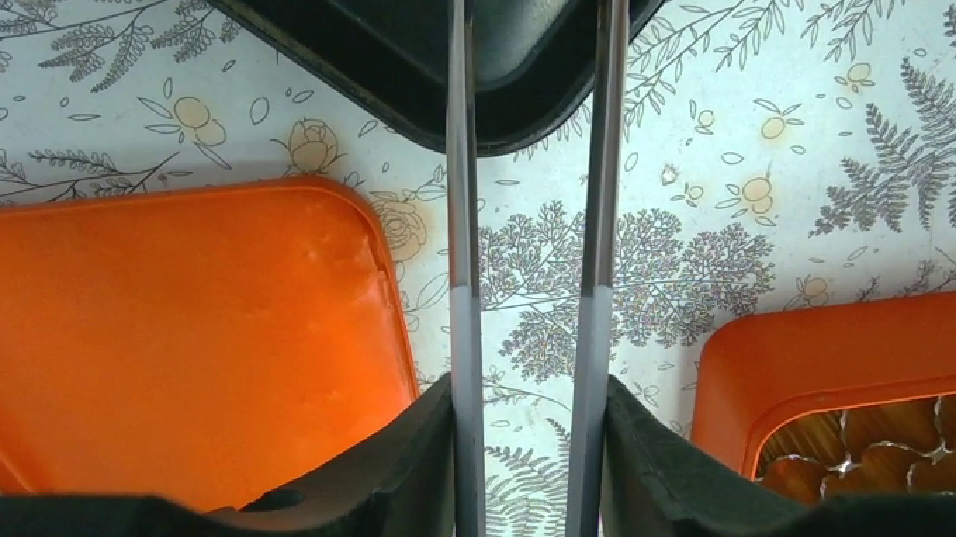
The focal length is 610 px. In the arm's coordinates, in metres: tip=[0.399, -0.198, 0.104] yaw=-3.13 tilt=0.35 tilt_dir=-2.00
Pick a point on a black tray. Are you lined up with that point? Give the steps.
Black tray: at (352, 16)
Where the gripper would land: (495, 220)
Gap right in the picture ≈ -0.042 m
Gap up in the picture ≈ 0.072 m
Picture right, in the arm's axes = (cos(yaw), sin(yaw)) = (cos(-3.13), sin(-3.13)) = (-1.000, -0.012)
Picture up, in the arm's axes = (-sin(yaw), cos(yaw)) = (0.012, -1.000)
Move = gap right × picture right + gap up × picture up = -0.042 × (-1.000, -0.012) + 0.072 × (0.012, -1.000) = (0.043, -0.071) m
New position = tip + move = (0.399, -0.198) + (0.043, -0.071) = (0.442, -0.269) m
Distance to move = √(0.043² + (-0.071)²) = 0.083 m
Lined up (within 0.02 m)? 0.083 ≥ 0.02, so no
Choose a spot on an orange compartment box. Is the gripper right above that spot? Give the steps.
Orange compartment box: at (799, 402)
Where the gripper would land: (495, 220)
Gap right in the picture ≈ 0.106 m
Gap up in the picture ≈ -0.055 m
Picture right, in the arm's axes = (cos(yaw), sin(yaw)) = (cos(-3.13), sin(-3.13)) = (-1.000, -0.012)
Picture up, in the arm's axes = (-sin(yaw), cos(yaw)) = (0.012, -1.000)
Move = gap right × picture right + gap up × picture up = 0.106 × (-1.000, -0.012) + (-0.055) × (0.012, -1.000) = (-0.107, 0.054) m
New position = tip + move = (0.399, -0.198) + (-0.107, 0.054) = (0.292, -0.144) m
Distance to move = √((-0.107)² + 0.054²) = 0.120 m
Lined up (within 0.02 m)? 0.120 ≥ 0.02, so no
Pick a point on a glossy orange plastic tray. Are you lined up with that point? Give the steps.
Glossy orange plastic tray: at (175, 339)
Where the gripper would land: (495, 220)
Gap right in the picture ≈ -0.130 m
Gap up in the picture ≈ -0.045 m
Picture right, in the arm's axes = (cos(yaw), sin(yaw)) = (cos(-3.13), sin(-3.13)) = (-1.000, -0.012)
Picture up, in the arm's axes = (-sin(yaw), cos(yaw)) = (0.012, -1.000)
Move = gap right × picture right + gap up × picture up = -0.130 × (-1.000, -0.012) + (-0.045) × (0.012, -1.000) = (0.129, 0.047) m
New position = tip + move = (0.399, -0.198) + (0.129, 0.047) = (0.528, -0.151) m
Distance to move = √(0.129² + 0.047²) = 0.137 m
Lined up (within 0.02 m)? 0.137 ≥ 0.02, so no
